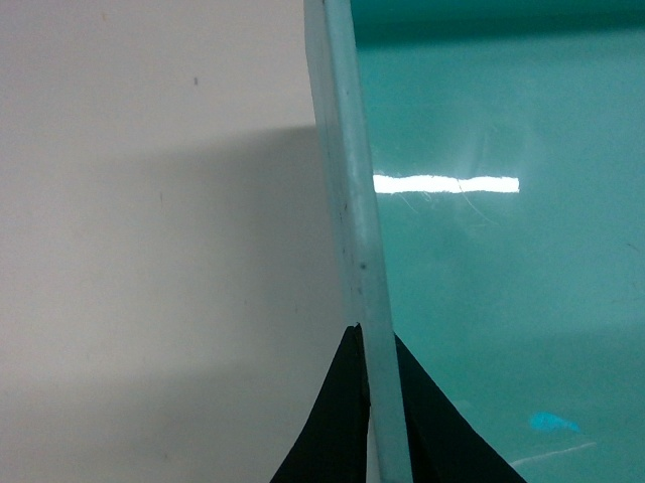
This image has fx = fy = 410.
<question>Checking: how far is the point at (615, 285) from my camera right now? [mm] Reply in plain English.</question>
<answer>It's about 166 millimetres away.</answer>
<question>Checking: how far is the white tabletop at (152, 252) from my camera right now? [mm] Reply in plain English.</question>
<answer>It's about 200 millimetres away.</answer>
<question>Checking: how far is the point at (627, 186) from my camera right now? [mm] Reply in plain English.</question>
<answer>It's about 171 millimetres away.</answer>
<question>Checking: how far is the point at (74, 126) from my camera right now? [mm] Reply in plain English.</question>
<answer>It's about 211 millimetres away.</answer>
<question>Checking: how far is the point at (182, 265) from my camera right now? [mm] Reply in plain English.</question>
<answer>It's about 200 millimetres away.</answer>
